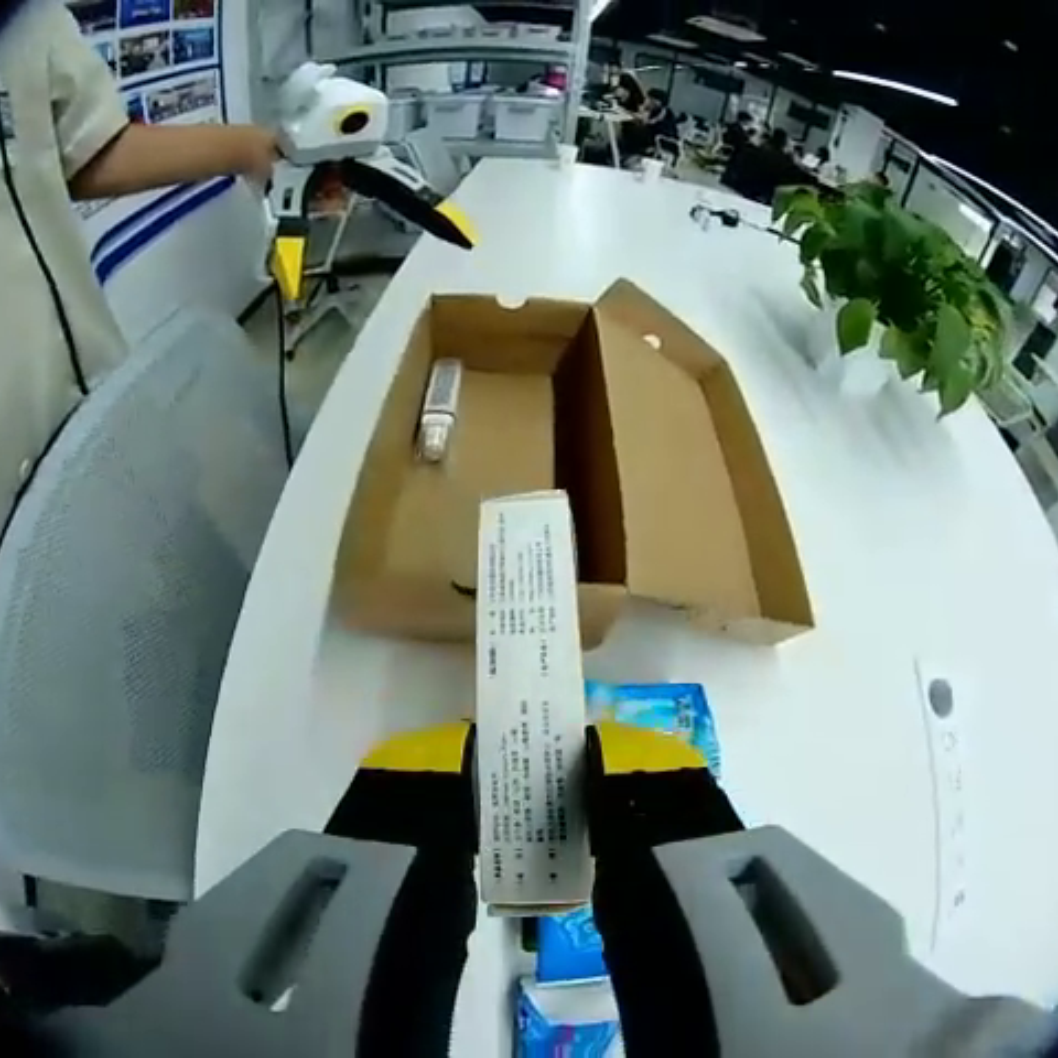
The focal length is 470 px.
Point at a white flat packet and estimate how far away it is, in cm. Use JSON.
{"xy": [532, 684], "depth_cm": 11.1}
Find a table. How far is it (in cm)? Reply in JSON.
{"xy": [884, 596], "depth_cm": 34.3}
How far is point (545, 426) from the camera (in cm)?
41.8
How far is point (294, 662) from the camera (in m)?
0.276
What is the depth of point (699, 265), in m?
0.719
